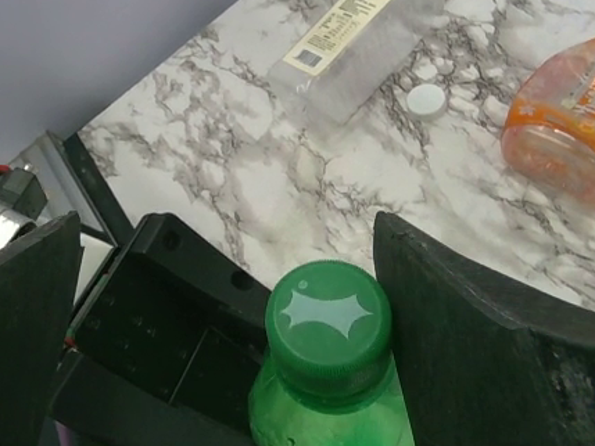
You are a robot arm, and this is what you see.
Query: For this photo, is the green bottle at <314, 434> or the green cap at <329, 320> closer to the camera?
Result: green cap
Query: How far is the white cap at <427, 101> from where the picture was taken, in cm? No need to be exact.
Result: 56
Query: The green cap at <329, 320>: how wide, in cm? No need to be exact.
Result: 3
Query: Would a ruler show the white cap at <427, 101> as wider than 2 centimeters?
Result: Yep.
